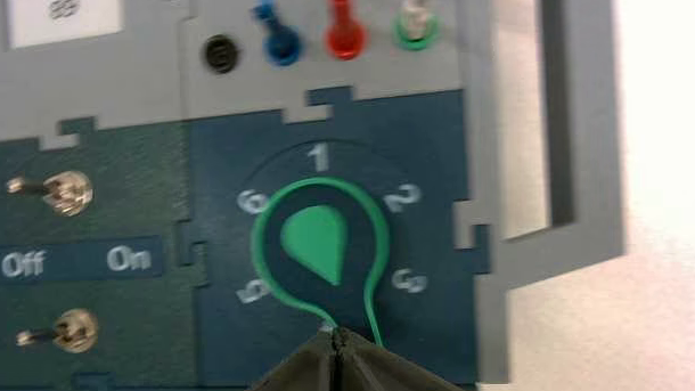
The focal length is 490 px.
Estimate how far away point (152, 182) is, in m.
0.180
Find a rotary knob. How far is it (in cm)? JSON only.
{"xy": [317, 242], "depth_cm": 14.7}
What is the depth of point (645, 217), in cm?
22.9
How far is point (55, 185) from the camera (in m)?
0.181
